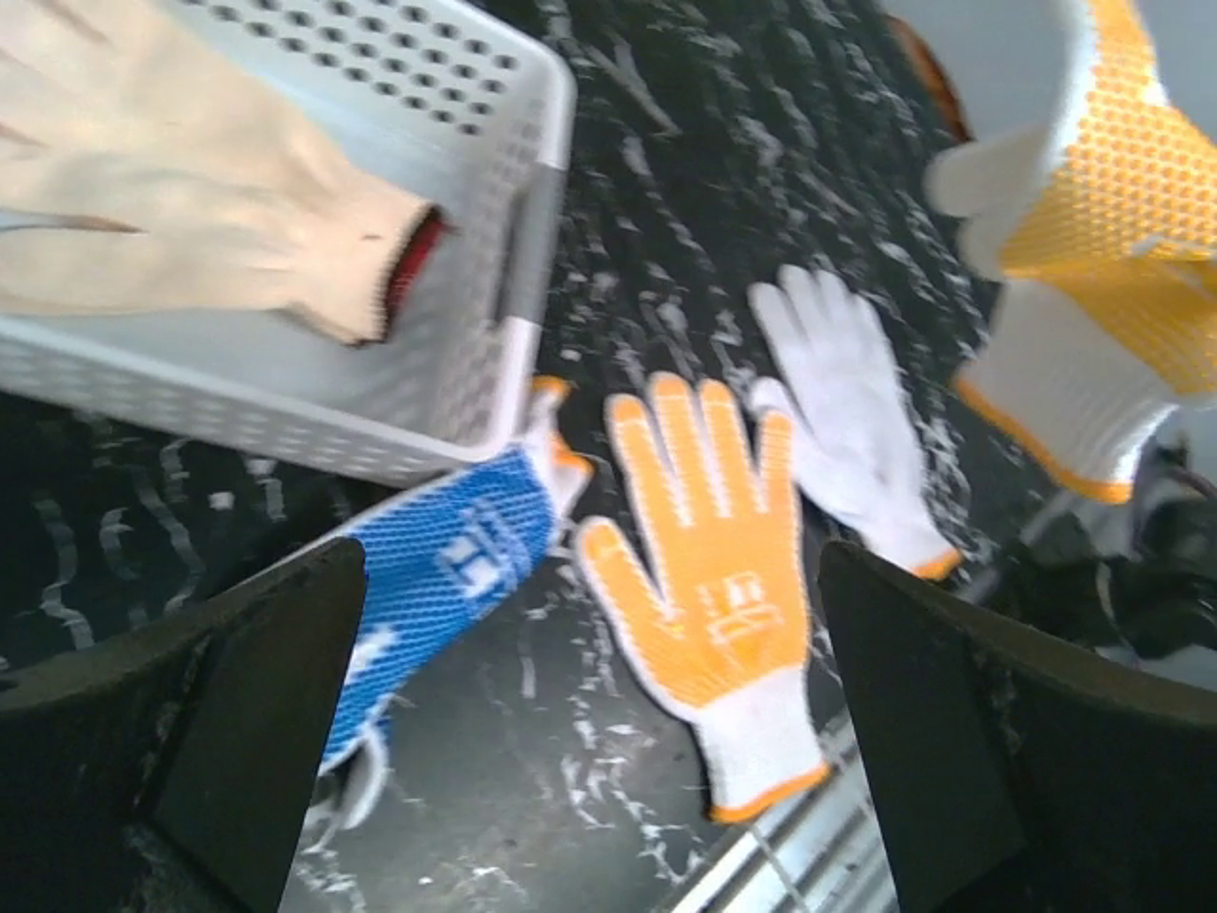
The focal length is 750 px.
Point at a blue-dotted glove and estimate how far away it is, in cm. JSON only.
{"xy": [453, 543], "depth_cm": 30.8}
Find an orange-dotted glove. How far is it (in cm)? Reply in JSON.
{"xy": [712, 632], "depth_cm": 39.6}
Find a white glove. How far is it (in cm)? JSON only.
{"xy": [860, 465], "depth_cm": 48.6}
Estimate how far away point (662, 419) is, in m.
0.419
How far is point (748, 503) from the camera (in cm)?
43.3
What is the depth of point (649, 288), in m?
0.447
